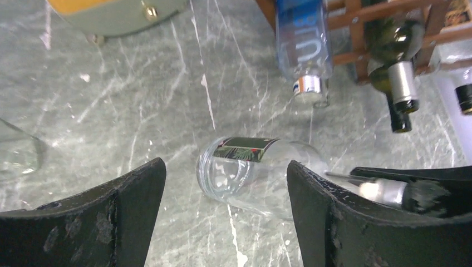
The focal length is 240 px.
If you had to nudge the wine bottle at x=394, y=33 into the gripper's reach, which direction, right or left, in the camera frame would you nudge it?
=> Left.
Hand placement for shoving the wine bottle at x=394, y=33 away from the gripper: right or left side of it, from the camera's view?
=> Left.
